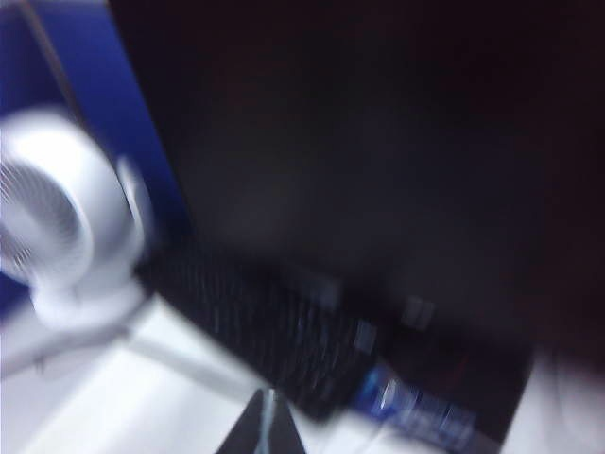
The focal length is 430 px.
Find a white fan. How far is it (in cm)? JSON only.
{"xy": [77, 215], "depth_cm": 58.2}
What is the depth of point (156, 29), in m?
0.36
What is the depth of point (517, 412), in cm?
53.0
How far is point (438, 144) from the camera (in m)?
0.33
